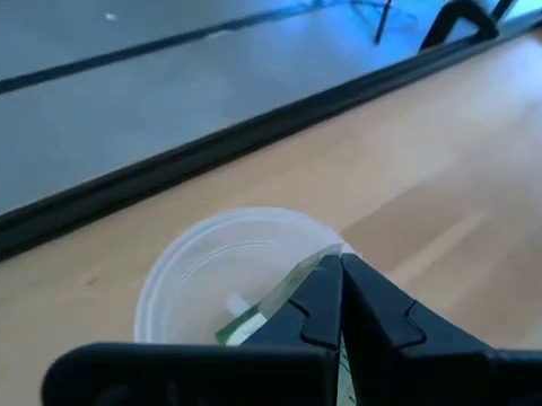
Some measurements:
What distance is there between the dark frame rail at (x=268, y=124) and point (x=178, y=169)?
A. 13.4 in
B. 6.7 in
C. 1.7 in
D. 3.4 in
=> D. 3.4 in
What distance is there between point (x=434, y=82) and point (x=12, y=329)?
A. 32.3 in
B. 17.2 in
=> B. 17.2 in
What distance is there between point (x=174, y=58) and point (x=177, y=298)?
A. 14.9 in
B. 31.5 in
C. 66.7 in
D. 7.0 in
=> C. 66.7 in
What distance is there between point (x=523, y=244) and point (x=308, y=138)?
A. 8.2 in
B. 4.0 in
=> A. 8.2 in
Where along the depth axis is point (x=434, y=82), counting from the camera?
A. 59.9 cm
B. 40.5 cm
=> B. 40.5 cm
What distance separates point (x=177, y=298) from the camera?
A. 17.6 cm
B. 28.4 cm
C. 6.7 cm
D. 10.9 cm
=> A. 17.6 cm
